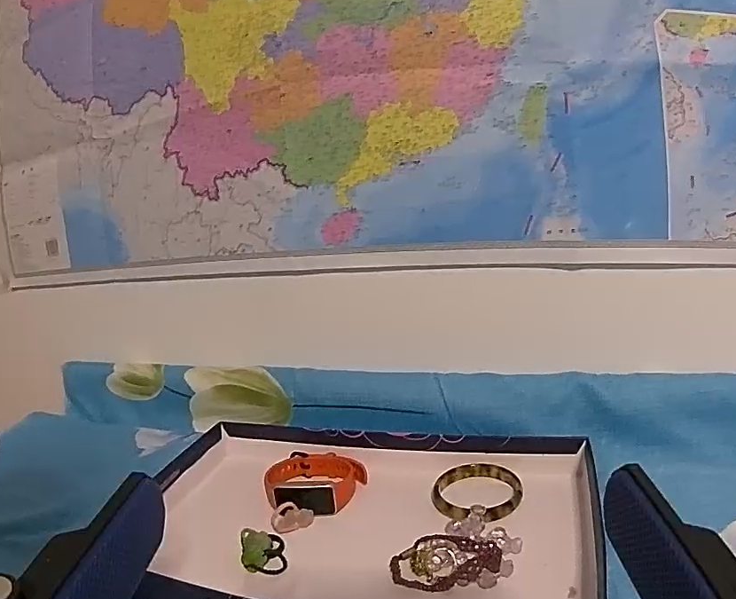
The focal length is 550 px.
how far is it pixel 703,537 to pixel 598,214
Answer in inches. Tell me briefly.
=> Estimated: 14.4in.
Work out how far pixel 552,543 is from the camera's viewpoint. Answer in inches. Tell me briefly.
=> Roughly 11.5in from the viewpoint.
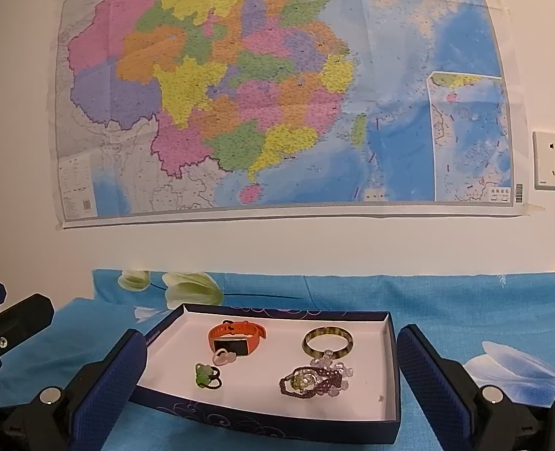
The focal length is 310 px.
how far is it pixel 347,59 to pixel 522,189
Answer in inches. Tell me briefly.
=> Estimated: 12.7in.
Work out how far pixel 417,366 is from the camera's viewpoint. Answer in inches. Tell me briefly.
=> Roughly 3.4in from the viewpoint.
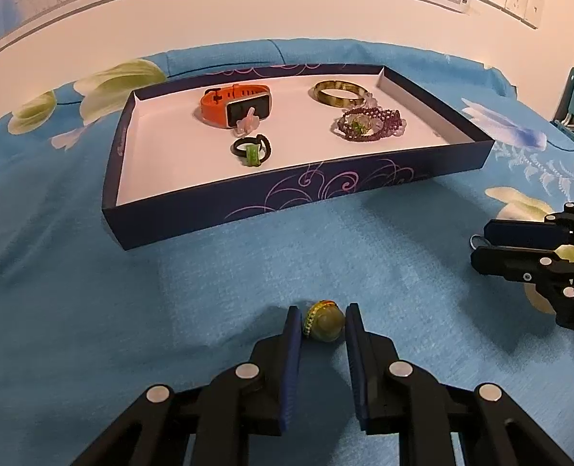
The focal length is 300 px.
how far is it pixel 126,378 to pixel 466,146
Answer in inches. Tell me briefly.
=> Estimated: 10.4in.
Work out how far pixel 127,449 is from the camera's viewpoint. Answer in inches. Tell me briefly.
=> Roughly 2.0in from the viewpoint.
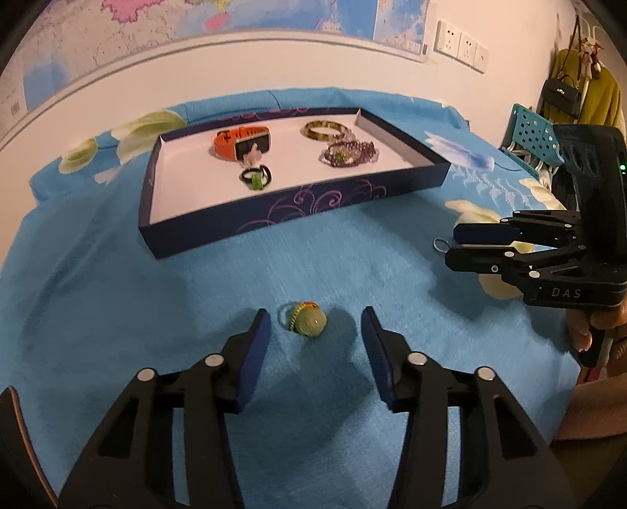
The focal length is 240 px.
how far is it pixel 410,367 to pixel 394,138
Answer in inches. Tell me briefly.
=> Estimated: 11.8in.
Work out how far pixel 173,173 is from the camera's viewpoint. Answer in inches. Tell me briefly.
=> Roughly 8.4in from the viewpoint.
